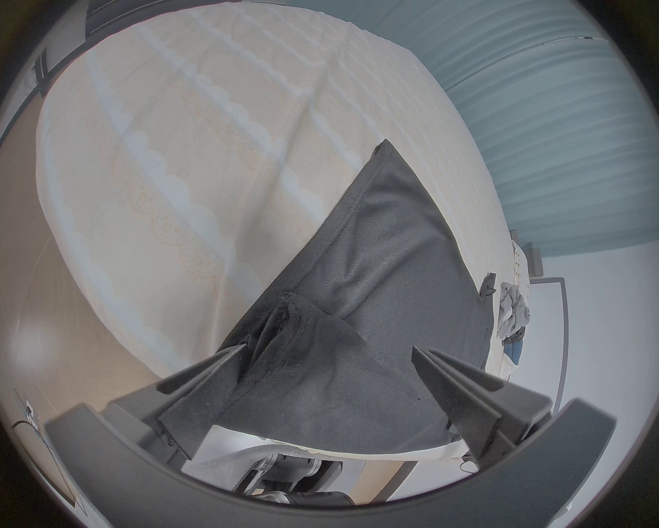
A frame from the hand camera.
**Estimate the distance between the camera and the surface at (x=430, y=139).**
The surface at (x=430, y=139) sits about 293 mm away.

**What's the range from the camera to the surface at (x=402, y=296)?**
Depth: 182 mm.

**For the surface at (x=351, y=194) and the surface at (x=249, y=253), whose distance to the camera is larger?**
I'd go with the surface at (x=351, y=194).

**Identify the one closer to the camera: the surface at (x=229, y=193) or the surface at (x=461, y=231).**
It's the surface at (x=229, y=193).

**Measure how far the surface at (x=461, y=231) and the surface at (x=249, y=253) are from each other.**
Estimated: 388 mm.

